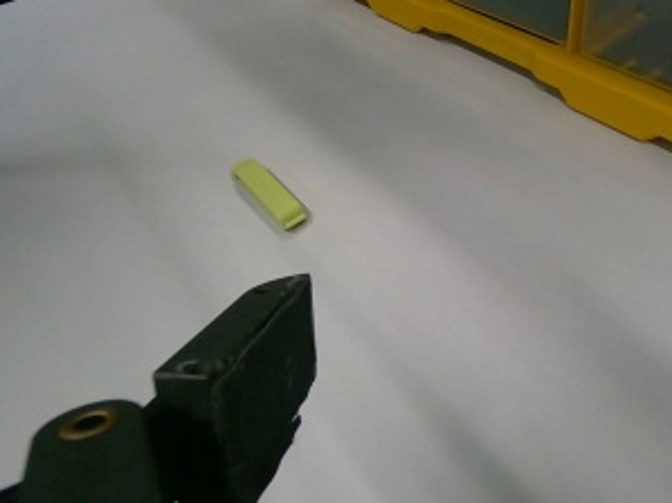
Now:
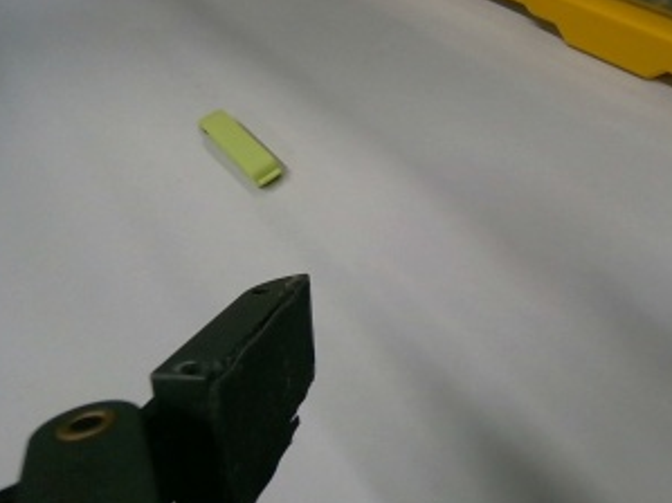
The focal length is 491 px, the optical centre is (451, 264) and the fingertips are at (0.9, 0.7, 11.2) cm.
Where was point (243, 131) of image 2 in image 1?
[272, 178]
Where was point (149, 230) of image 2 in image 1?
[181, 264]
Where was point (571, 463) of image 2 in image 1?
[567, 475]
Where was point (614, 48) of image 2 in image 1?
[612, 113]
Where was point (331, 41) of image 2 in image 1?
[356, 98]
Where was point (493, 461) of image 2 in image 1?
[492, 470]
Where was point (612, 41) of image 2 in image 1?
[610, 107]
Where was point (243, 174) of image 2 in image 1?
[271, 217]
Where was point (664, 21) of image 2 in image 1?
[656, 92]
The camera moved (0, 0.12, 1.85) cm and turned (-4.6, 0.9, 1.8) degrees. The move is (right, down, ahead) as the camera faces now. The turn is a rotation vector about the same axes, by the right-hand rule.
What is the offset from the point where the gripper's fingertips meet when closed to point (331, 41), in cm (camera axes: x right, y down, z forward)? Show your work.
In image 1: (356, 98)
Lens distortion: small, but the shift is too small to rely on once the turn is undone
Estimated depth ≈ 28.6 cm
Right of the camera = (x − centre x) × depth ÷ focal length = (331 − 451) × 28.6 ÷ 491 = -7.0 cm
Down from the camera = (y − centre y) × depth ÷ focal length = (41 − 264) × 28.6 ÷ 491 = -13.0 cm
Offset = (right, down, depth) − fingertips = (-7.0, -13.0, 28.6) − (0.9, 0.7, 11.2) = (-7.9, -13.7, 17.4) cm
Would closing now pinch that exact spot? no
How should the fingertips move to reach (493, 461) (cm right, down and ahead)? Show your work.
In image 1: (492, 470)
Lens distortion: too large to triangulate
Estimated depth ≈ 14.9 cm
Right of the camera = (x − centre x) × depth ÷ focal length = (493 − 451) × 14.9 ÷ 491 = 1.3 cm
Down from the camera = (y − centre y) × depth ÷ focal length = (461 − 264) × 14.9 ÷ 491 = 6.0 cm
Offset = (right, down, depth) − fingertips = (1.3, 6.0, 14.9) − (0.9, 0.7, 11.2) = (0.4, 5.3, 3.7) cm
Would closing now pinch that exact spot? no
